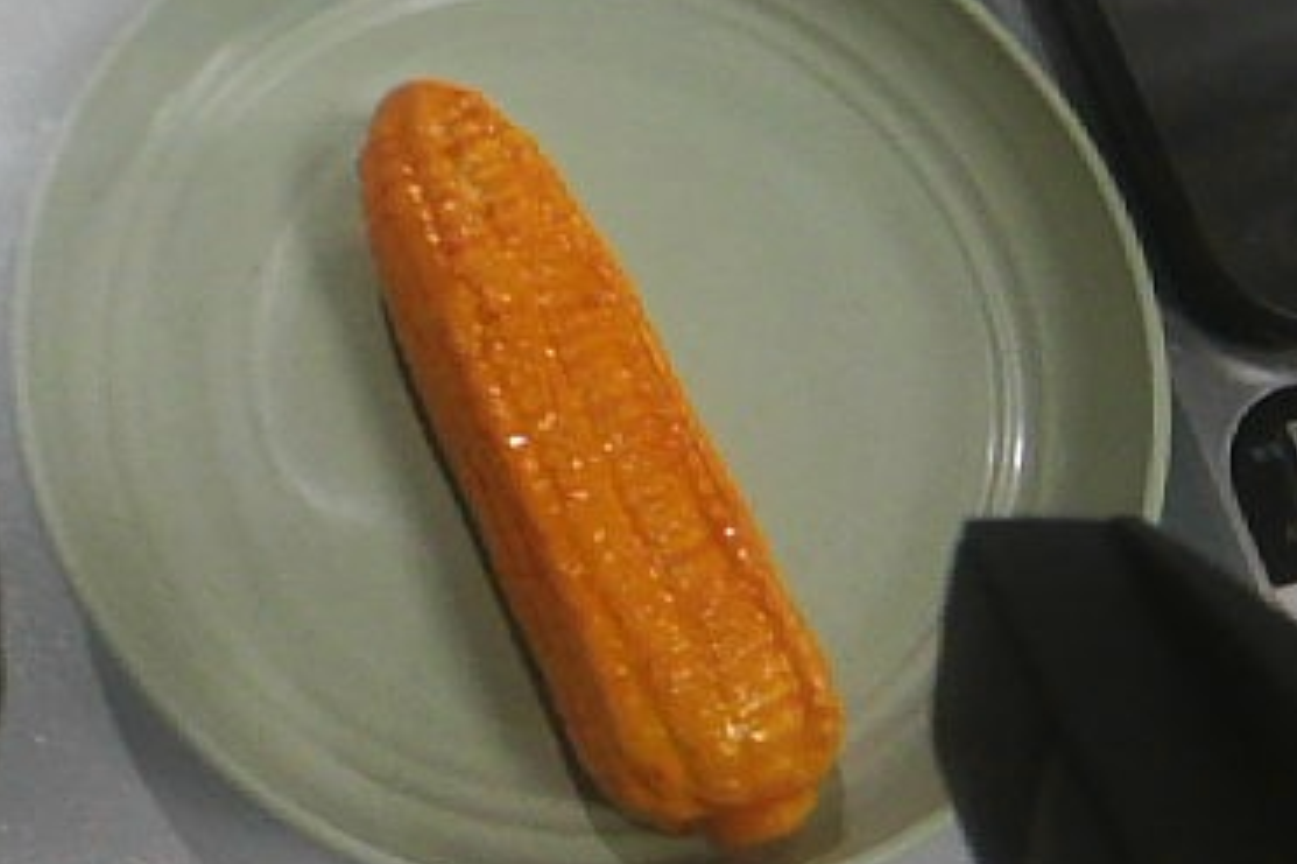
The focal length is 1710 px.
the corn how wide
In centimetres, please. Number only.
4.1
how long is the thing, the corn
In centimetres, please. Number only.
13.7
What's the z-distance of the corn from the camera (centimetres)? Number only.
26.8
The plate is how far from the camera (centimetres)? Number only.
28.9
